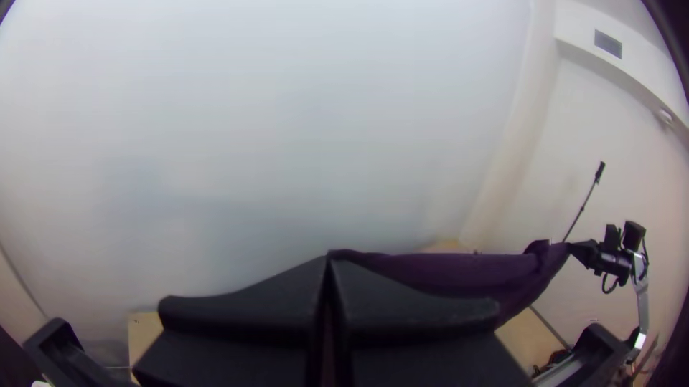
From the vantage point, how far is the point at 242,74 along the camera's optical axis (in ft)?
1.137

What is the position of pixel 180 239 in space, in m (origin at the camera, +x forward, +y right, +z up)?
(0.446, -0.304, -0.085)

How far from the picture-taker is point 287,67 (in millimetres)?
375

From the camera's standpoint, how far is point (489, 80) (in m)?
0.653

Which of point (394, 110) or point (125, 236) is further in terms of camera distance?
point (394, 110)

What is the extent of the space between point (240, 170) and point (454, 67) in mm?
609

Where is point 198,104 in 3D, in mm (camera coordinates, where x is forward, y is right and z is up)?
(338, -206, 150)

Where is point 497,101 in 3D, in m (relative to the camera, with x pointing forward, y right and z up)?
(0.745, 0.667, 0.379)

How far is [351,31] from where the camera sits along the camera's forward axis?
1.268 ft

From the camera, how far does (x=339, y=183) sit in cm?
58.0

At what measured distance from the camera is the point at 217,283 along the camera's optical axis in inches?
21.97

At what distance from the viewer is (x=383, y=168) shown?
623mm

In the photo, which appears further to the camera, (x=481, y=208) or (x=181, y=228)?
(x=481, y=208)

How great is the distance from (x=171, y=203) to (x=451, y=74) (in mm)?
737

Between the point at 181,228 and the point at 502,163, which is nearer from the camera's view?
the point at 181,228

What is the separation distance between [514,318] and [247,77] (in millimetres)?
1020

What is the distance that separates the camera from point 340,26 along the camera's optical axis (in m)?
0.371

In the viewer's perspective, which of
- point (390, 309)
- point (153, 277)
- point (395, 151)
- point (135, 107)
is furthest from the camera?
point (395, 151)

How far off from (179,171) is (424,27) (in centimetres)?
60.1

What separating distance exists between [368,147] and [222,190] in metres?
0.337

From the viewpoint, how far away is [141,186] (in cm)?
35.2

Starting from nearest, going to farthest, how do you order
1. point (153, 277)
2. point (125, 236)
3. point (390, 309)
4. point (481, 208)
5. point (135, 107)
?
point (390, 309) → point (135, 107) → point (125, 236) → point (153, 277) → point (481, 208)
